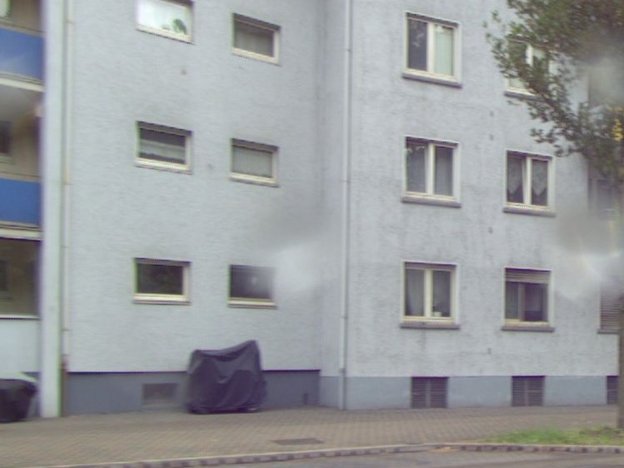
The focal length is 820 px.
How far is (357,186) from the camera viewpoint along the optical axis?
59.9 feet

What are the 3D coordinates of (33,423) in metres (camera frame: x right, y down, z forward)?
(-4.53, 3.06, 14.32)

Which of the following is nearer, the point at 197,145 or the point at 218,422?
the point at 218,422

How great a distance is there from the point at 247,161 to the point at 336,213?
2279 millimetres

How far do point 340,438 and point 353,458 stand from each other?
1511 millimetres

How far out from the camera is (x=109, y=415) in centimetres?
1561

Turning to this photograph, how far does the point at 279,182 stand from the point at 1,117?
18.4 feet

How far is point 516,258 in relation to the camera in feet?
63.3

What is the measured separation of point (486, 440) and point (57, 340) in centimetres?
842

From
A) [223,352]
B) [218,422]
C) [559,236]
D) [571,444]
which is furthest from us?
[559,236]

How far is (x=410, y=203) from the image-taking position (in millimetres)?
18591

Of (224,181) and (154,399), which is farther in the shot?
(224,181)

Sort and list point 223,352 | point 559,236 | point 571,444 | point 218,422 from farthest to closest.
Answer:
1. point 559,236
2. point 223,352
3. point 218,422
4. point 571,444

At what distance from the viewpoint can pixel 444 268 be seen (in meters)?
19.1

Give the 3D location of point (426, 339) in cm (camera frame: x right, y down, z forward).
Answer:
(259, 227, 1836)

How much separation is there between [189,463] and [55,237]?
6.78 metres

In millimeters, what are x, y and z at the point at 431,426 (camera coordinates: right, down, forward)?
(2068, 3202, 13899)

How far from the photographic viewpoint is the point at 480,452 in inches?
447

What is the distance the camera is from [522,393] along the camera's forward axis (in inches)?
753

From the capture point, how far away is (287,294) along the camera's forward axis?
19.0m

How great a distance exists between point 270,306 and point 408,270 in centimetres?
321

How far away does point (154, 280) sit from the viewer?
19601 millimetres
